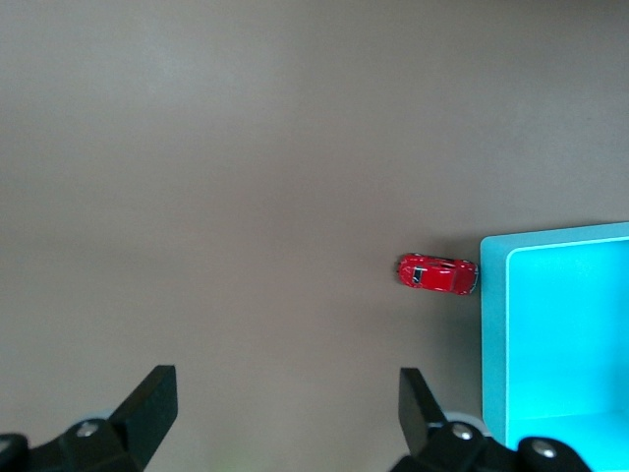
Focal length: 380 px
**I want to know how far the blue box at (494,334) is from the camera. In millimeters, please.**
502 millimeters

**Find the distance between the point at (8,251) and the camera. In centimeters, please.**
54.6 centimeters

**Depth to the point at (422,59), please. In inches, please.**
18.8 inches

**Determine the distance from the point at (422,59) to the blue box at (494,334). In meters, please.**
0.370 meters

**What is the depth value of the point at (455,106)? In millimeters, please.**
490 millimeters

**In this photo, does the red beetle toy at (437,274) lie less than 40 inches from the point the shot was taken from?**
yep

